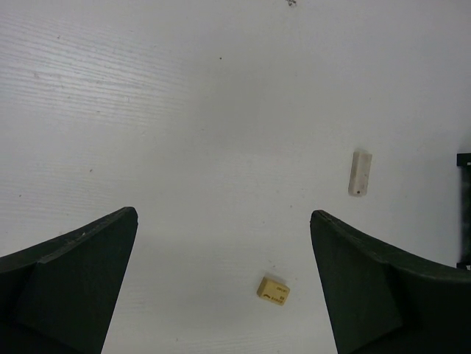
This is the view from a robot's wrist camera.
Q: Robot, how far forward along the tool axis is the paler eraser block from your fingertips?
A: 15.5 cm
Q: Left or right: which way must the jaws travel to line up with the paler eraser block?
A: right
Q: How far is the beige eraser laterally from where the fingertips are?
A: 5.2 cm right
